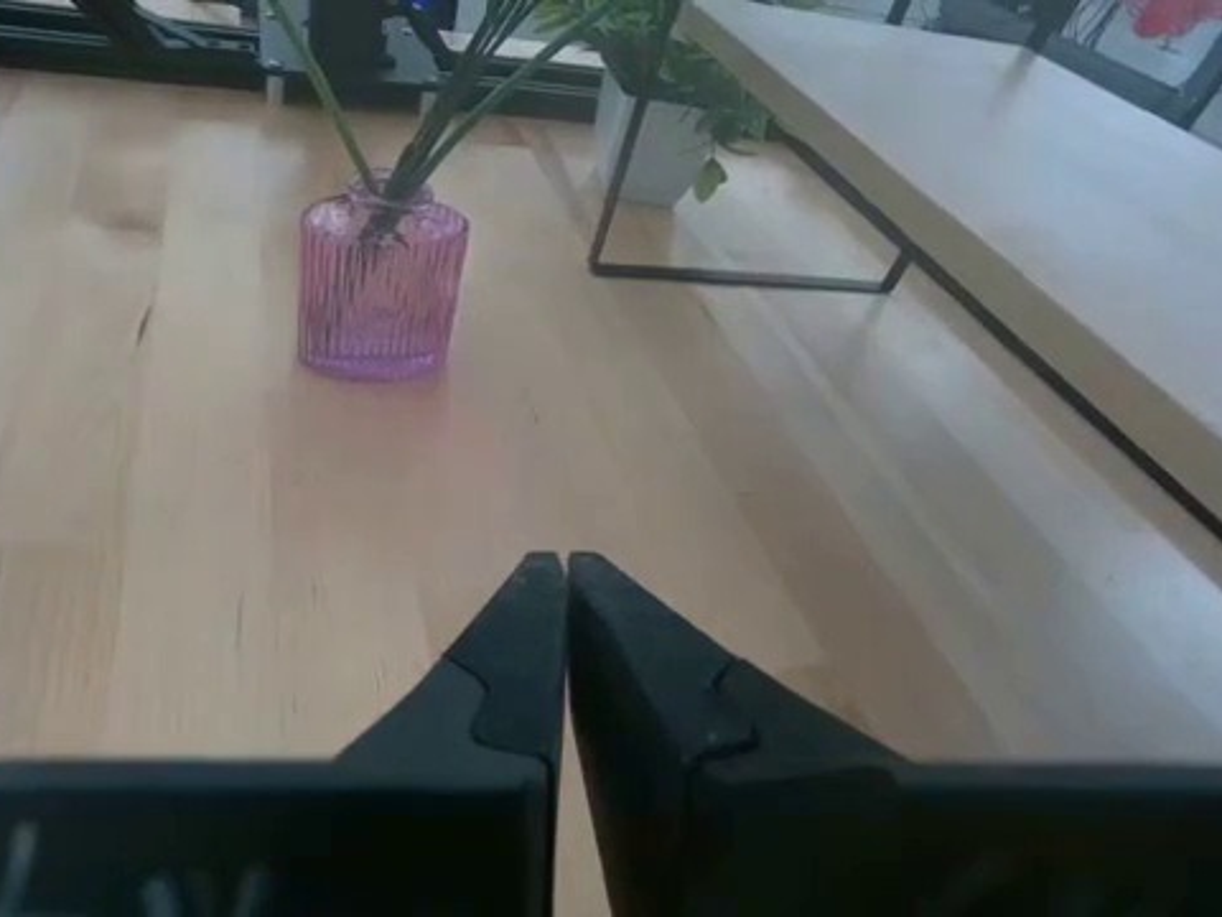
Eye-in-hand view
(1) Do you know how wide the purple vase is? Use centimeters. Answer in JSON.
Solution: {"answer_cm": 6.1}
